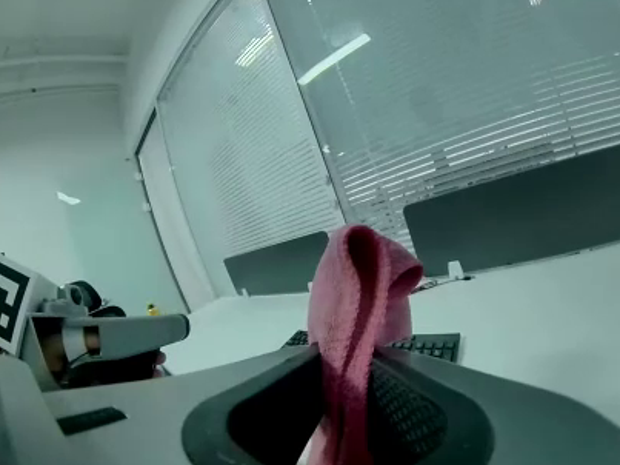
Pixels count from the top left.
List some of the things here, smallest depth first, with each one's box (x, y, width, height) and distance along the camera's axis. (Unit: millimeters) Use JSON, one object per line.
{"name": "black keyboard", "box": [283, 331, 177, 32], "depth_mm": 373}
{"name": "dark gray desk divider", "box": [225, 231, 103, 65], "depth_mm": 1015}

